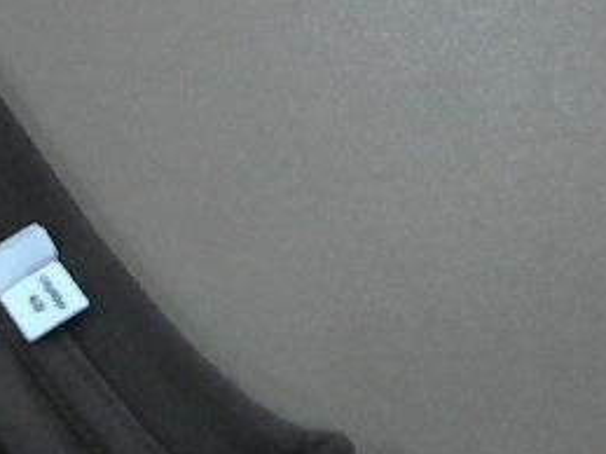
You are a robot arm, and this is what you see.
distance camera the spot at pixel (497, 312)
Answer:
The spot at pixel (497, 312) sits about 18.6 cm away.
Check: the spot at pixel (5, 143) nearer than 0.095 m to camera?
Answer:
No
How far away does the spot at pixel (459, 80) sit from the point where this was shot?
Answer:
19.9 cm.
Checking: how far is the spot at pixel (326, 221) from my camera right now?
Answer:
Estimated at 19.3 cm.
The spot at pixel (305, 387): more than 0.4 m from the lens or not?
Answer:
No
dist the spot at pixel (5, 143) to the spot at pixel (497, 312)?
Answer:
Somewhere around 9.4 cm.
